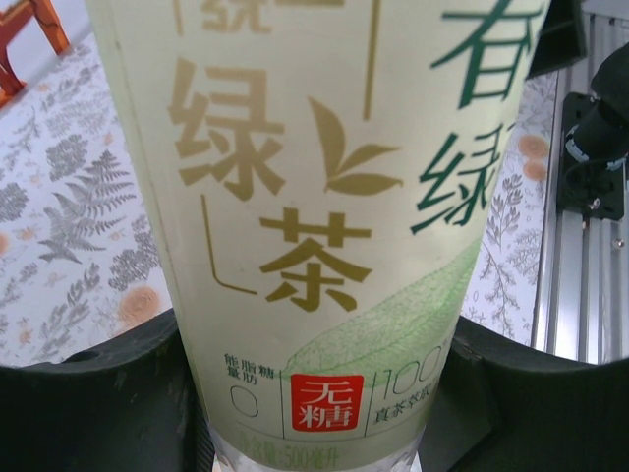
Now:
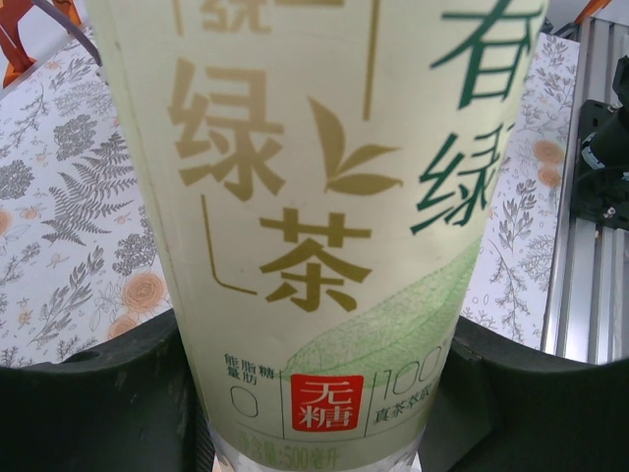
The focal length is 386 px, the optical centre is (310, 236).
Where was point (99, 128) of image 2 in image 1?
[90, 147]
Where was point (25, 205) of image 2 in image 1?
[21, 226]
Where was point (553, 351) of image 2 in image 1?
[545, 345]
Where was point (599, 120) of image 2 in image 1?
[581, 112]
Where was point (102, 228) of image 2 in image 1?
[97, 245]
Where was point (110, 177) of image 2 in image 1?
[103, 195]
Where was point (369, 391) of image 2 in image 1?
moved
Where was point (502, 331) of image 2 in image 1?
[493, 327]
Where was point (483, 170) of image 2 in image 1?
on the gripper
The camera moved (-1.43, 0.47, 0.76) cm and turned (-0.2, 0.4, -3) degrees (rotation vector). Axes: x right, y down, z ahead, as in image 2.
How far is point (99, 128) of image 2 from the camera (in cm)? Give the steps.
In image 1: (90, 147)
Lens distortion: small
With the camera's turn undone = (90, 147) rotated by (0.2, -0.4, 3) degrees = (91, 134)
Disparity in x = 91 - 99 = -8 px, too small to triangulate
Depth ≈ 48.2 cm
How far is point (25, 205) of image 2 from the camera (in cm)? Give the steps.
In image 1: (21, 226)
Lens distortion: small
With the camera's turn undone = (21, 226) rotated by (0.2, -0.4, 3) degrees = (18, 209)
Disparity in x = 18 - 25 = -7 px, too small to triangulate
Depth ≈ 42.5 cm
